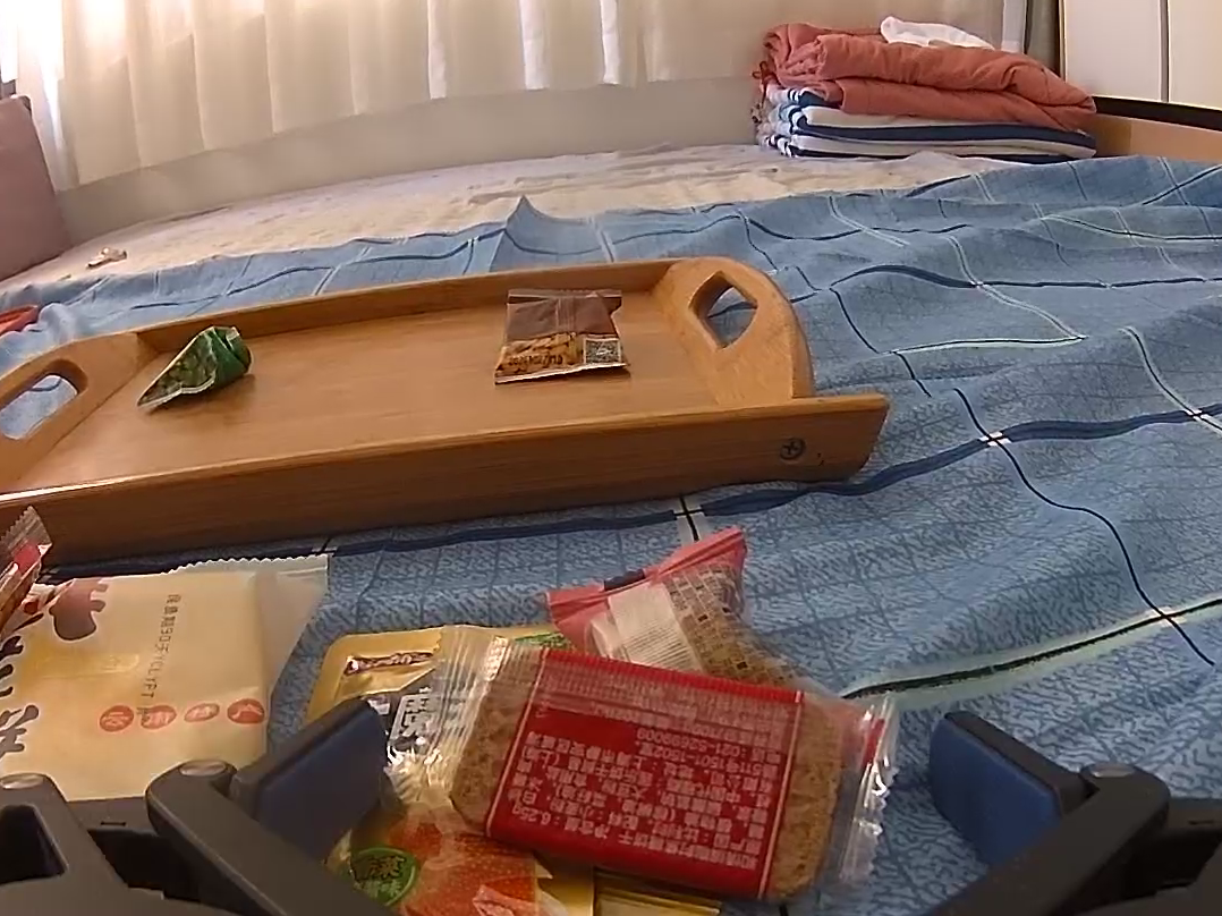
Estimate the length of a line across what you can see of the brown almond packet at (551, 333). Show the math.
True size ≈ 4.7 cm
Endpoints: (505, 336), (616, 329)
Apparent size = √((616 − 505)² + (336 − 329)²) = 111 px
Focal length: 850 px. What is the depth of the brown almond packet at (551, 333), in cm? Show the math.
Distance from the camera = focal length × true size ÷ apparent size = 850 × 4.7 ÷ 111 = 36.0 cm
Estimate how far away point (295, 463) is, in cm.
22.7
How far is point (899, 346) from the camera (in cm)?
36.9
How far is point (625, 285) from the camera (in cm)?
45.5
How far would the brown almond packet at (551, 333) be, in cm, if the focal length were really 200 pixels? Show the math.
Distance from the camera = focal length × true size ÷ apparent size = 200 × 4.7 ÷ 111 = 8.5 cm
